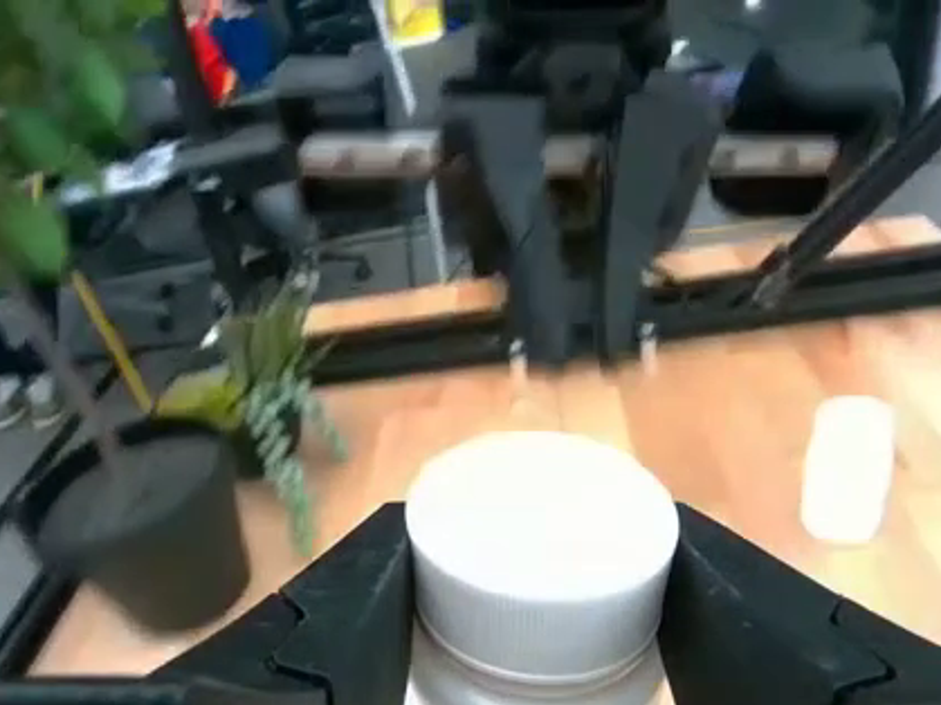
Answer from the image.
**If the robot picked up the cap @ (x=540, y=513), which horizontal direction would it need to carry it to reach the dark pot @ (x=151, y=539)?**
left

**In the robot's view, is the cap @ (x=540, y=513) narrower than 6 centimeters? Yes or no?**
yes

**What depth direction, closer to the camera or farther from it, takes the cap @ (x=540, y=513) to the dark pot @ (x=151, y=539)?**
farther

